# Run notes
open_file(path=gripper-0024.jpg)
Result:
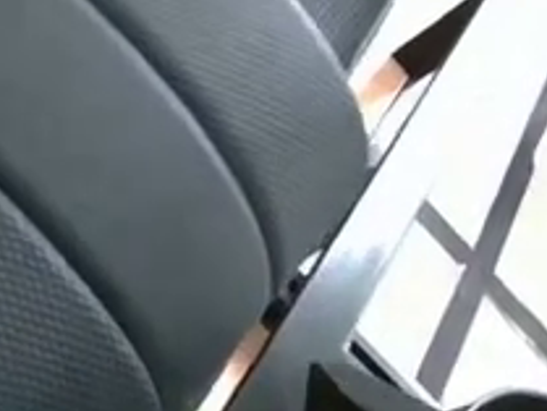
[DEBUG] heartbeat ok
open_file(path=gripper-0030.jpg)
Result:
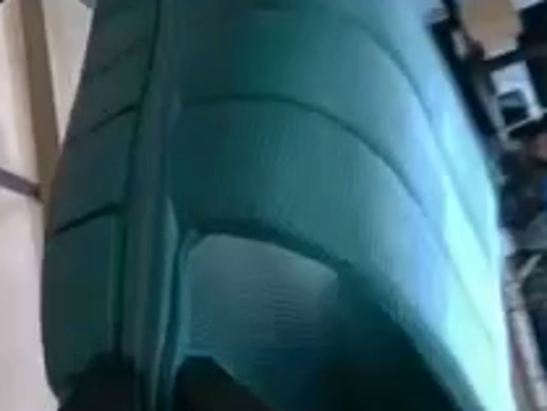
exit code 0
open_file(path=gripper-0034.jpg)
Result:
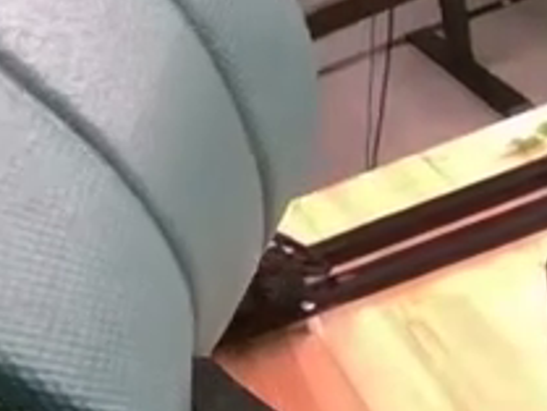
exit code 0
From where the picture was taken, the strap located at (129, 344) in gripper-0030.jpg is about 0.10 meters away.
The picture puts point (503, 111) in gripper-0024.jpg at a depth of 2.51 meters.
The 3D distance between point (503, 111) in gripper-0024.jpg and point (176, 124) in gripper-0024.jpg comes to 2.49 meters.
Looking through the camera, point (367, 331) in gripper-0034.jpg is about 0.73 meters away.
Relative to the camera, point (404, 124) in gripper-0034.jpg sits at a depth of 2.70 meters.
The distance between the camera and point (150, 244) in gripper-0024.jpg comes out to 0.10 meters.
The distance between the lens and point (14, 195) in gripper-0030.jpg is 0.55 meters.
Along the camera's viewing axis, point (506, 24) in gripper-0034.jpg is 3.09 meters out.
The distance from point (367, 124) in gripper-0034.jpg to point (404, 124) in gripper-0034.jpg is 0.11 meters.
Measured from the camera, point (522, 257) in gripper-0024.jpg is 2.26 meters away.
